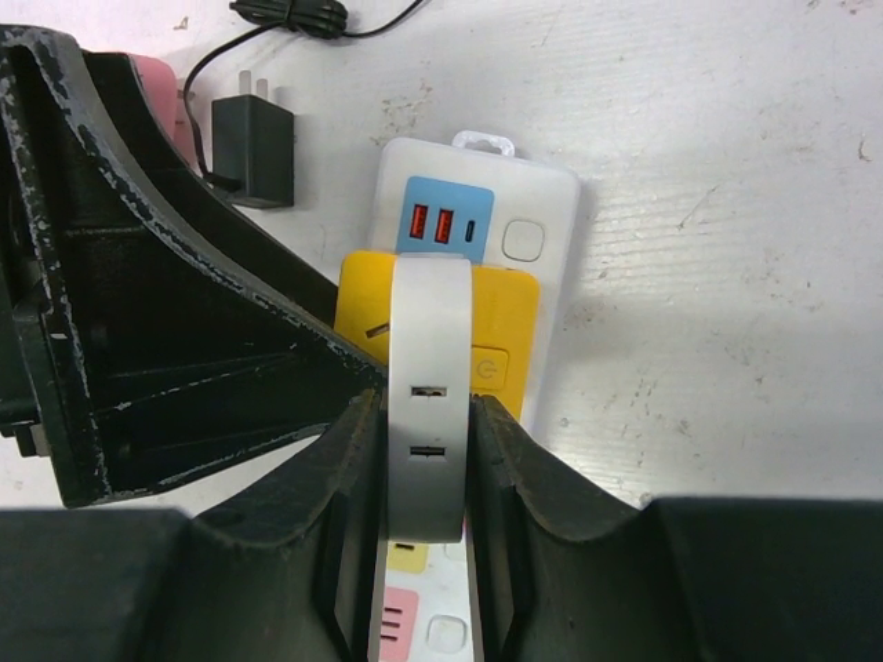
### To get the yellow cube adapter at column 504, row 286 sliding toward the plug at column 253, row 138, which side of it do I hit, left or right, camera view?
Right

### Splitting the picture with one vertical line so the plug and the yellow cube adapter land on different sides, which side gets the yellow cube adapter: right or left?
Right

